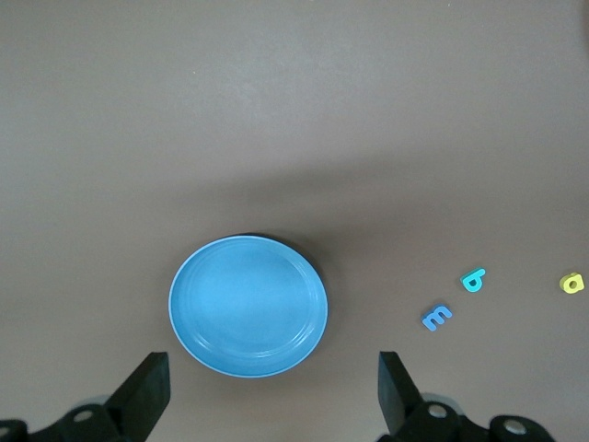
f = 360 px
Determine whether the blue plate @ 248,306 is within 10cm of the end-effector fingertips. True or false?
false
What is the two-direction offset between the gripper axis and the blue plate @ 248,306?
left by 5.3cm, then down by 6.9cm
